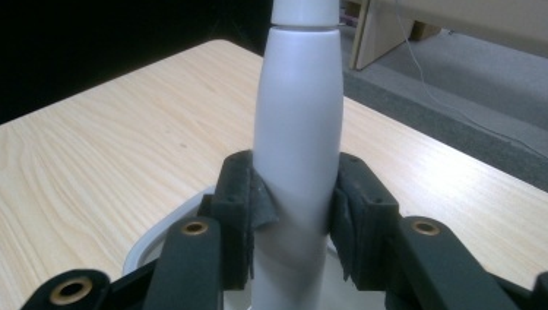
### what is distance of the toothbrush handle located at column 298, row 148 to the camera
Maybe 0.083 meters.

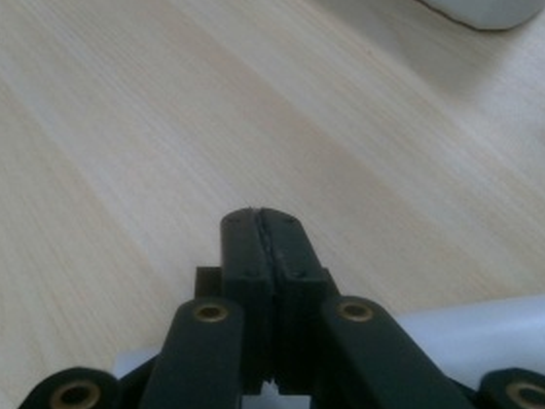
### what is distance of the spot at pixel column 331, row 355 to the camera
Maybe 0.066 meters.

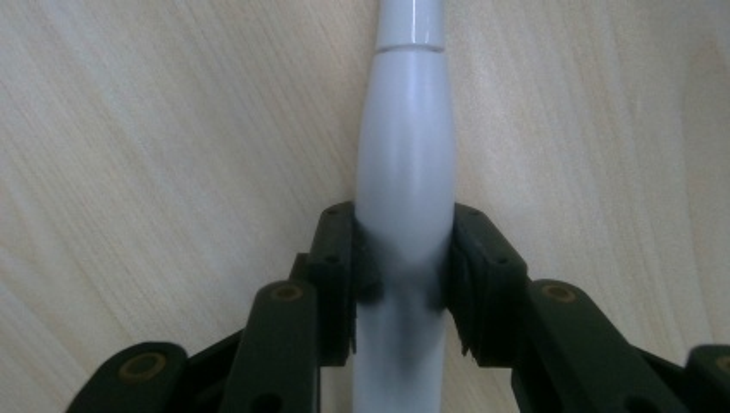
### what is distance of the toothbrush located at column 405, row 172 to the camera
Maybe 0.077 meters.

